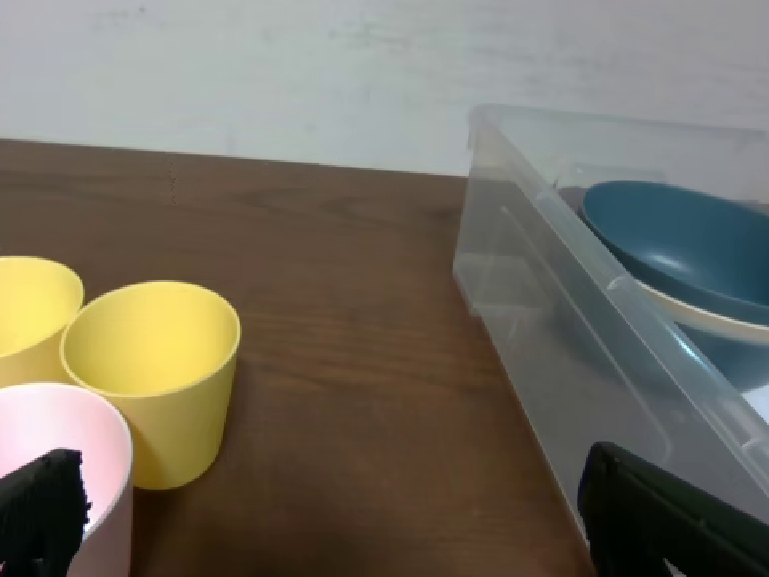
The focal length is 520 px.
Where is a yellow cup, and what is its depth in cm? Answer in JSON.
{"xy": [152, 337], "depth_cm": 27.4}
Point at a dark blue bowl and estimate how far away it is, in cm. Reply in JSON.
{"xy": [720, 255], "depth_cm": 39.8}
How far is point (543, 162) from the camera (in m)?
0.414
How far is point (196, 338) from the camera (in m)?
0.274
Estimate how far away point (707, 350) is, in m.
0.312
